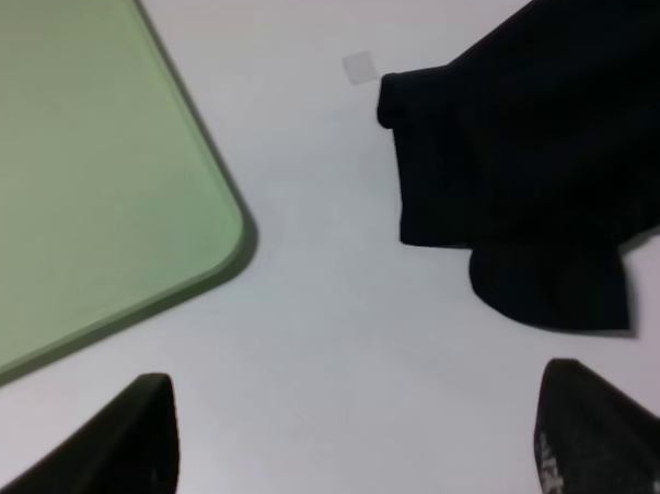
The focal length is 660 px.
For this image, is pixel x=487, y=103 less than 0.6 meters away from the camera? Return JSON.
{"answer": true}
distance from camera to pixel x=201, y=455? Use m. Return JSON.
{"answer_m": 0.36}
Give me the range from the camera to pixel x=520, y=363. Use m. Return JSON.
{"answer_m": 0.36}
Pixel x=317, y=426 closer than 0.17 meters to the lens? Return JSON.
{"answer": false}
